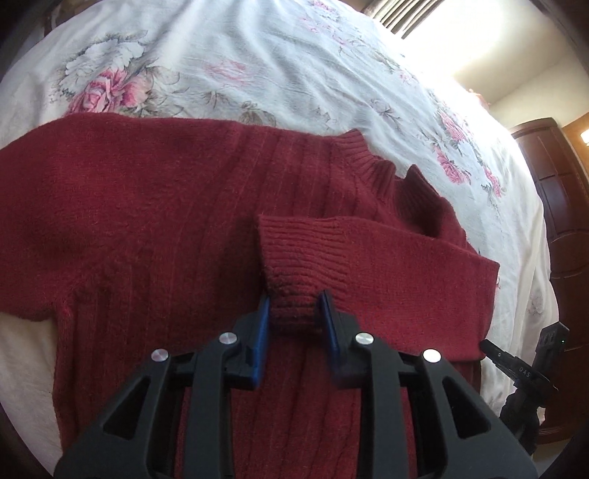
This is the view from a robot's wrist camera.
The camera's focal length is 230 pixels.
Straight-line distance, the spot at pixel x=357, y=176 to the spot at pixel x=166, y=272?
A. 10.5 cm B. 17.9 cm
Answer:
B
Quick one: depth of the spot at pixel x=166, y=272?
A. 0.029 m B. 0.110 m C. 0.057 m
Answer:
B
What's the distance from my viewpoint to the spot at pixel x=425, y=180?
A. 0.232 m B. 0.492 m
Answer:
A
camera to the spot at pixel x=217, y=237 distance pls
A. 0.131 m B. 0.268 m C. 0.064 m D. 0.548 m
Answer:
A
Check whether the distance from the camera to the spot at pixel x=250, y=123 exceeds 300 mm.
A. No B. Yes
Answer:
A
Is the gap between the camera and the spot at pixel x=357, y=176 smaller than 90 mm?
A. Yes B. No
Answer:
B
